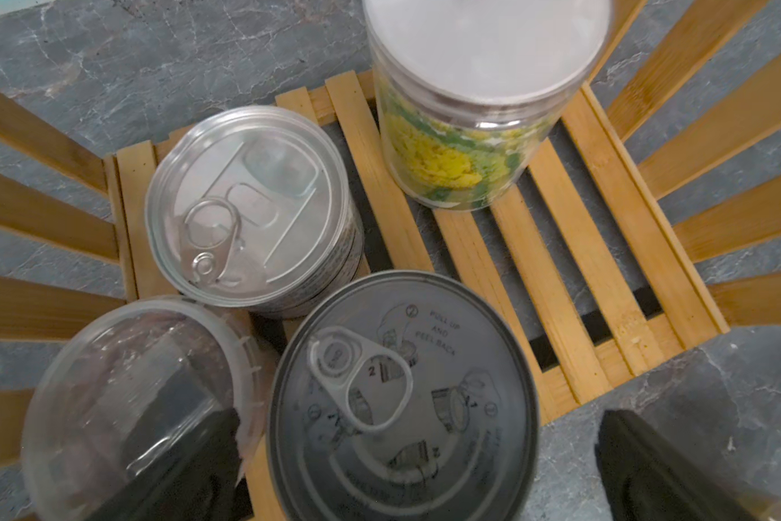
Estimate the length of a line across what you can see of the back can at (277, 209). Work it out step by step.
Real span ≈ 7.4 cm
Edge pixels: (150, 245), (350, 189)
Apparent span = √((350 − 150)² + (245 − 189)²) = 208 px
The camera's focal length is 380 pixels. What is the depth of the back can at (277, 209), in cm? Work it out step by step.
Distance from the camera = focal length × real span / apparent span = 380 × 7.4 / 208 = 13.5 cm
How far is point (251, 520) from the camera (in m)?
0.167
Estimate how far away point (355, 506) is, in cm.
9.9
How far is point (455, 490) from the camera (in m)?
0.100
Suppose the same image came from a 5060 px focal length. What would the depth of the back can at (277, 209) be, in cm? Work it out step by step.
Distance from the camera = focal length × real span / apparent span = 5060 × 7.4 / 208 = 180.0 cm
